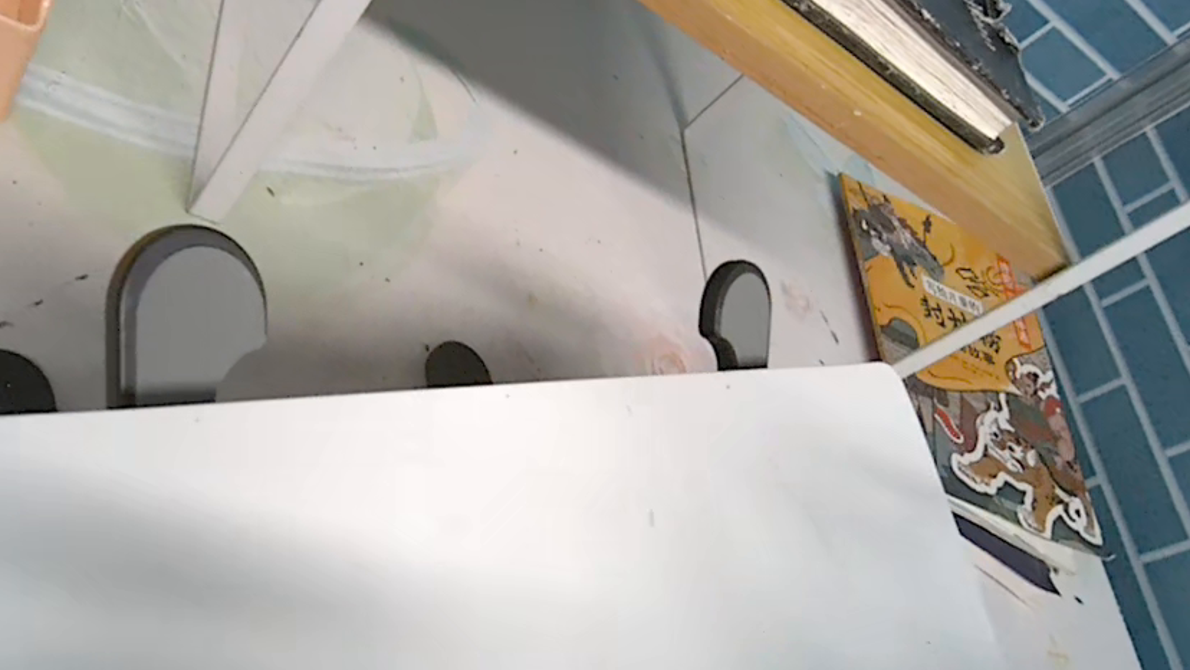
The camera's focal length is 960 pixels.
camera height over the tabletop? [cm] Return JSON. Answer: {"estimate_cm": 26.6}
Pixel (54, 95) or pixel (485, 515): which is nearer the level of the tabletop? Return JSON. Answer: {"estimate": "pixel (54, 95)"}
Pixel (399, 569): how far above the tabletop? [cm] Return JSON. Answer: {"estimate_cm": 11.7}
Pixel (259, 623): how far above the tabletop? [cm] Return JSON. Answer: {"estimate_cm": 11.8}
